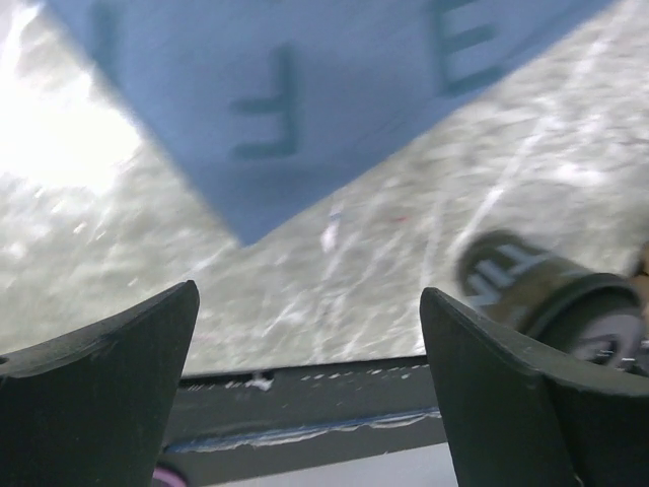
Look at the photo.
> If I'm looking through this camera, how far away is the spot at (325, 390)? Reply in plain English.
It's about 337 millimeters away.
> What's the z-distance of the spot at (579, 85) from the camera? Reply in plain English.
Maybe 266 millimeters.
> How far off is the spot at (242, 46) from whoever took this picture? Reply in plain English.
Roughly 195 millimeters from the viewpoint.
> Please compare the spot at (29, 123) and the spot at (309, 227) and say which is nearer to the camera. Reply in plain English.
The spot at (29, 123) is the nearer one.
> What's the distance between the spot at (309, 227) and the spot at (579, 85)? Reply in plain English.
Around 207 millimeters.
